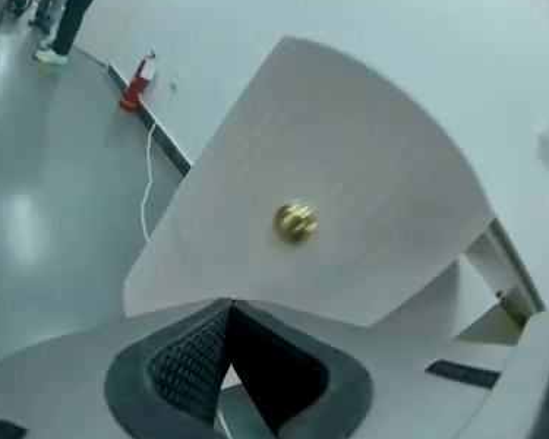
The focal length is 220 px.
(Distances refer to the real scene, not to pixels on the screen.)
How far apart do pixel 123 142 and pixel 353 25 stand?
1368mm

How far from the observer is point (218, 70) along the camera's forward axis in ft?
3.494

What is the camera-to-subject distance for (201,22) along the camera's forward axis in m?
1.062

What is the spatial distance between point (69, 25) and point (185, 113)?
1.279 m

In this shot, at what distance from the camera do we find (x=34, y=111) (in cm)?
63.2

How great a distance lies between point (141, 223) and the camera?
31.80 inches

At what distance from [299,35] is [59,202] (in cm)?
129.6

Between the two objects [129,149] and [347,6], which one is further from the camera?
[129,149]

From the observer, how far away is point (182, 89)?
1.175 m

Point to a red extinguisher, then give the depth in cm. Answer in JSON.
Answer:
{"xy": [139, 85], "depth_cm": 118.7}

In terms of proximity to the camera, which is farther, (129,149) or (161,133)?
(161,133)

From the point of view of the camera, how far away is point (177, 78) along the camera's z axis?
1.179 meters

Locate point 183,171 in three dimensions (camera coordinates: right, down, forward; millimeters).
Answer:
(-538, -282, 1220)

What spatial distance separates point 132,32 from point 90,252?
6.935 ft

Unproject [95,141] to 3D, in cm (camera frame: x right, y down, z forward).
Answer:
(-94.1, -40.6, 88.5)

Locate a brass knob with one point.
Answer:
[297,220]

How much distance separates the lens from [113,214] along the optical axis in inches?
28.71

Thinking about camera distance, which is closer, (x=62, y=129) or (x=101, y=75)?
(x=62, y=129)

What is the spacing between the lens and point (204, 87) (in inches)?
43.78
